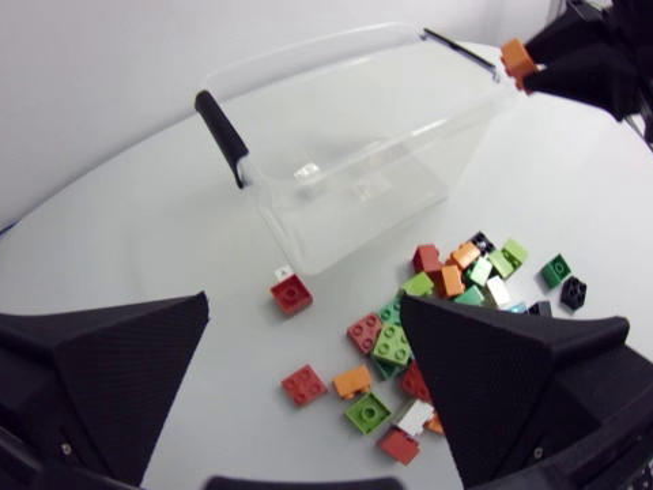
1. How far off is the surface at (86, 52) from whoever took this picture? Reply in plain English.
I'd say 30.0 centimeters.
2. distance the surface at (342, 430) and the surface at (86, 52)
Reply in plain English.
Looks like 61.6 centimeters.
3. please estimate depth for the surface at (305, 113)
Reply in plain English.
34.0 centimeters from the camera.
4. Looking at this photo, what's the depth of the surface at (543, 60)? Reply in plain English.
Approximately 16.5 centimeters.
5. Checking: how far is the surface at (227, 422) from my camera right now? Reply in plain English.
The camera is 25.9 centimeters from the surface at (227, 422).
6. Which of the surface at (123, 63) and the surface at (268, 467) is at the front, depth-wise? Reply in plain English.
The surface at (268, 467) is nearer the lens.
7. How far is the surface at (342, 430) from me, looking through this camera? Reply in plain English.
Depth: 25.7 centimeters.
